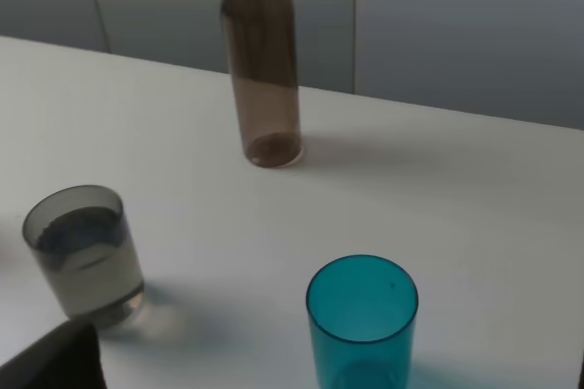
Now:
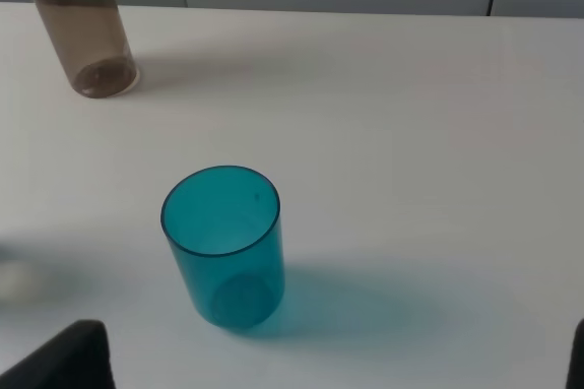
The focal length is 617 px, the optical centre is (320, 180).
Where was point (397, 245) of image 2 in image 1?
[529, 367]
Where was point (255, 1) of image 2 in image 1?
[418, 94]
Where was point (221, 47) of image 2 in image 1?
[381, 136]
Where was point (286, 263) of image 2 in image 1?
[413, 361]
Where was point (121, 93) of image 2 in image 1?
[284, 166]
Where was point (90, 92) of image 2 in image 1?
[258, 161]
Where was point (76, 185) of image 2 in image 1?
[232, 243]
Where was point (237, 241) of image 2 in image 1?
[367, 327]
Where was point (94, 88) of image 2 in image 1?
[262, 158]
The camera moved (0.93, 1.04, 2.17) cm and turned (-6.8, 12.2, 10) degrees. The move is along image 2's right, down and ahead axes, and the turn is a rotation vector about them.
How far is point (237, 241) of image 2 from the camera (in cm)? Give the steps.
Same point in image 1: (367, 327)
Lens distortion: small
Corrected for the turn = (367, 327) rotated by (6.8, -12.2, -10) degrees = (254, 253)
Disparity in x = 254 − 237 = 17 px
Pixels from centre = 254 − 320 = -66 px
Depth = (focal length × move right − pixels from centre × move ahead) ÷ disparity = (617 × 0.93 − (-66) × 2.17) ÷ 17 = (573.81 − (-143.22)) ÷ 17 = 717.03 ÷ 17 = 42.2 cm
